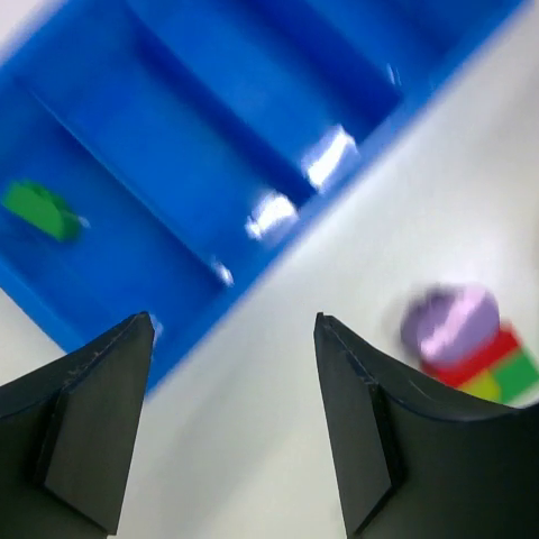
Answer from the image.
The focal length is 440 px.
[request] If this picture were projected onto a screen, which side would the green lego at (36, 204) be on for the audience in front: right or left?
[reply] left
[request] Of the gripper's left or right sides in the wrist camera view, which one lacks the green lego at (36, 204)?
[reply] right
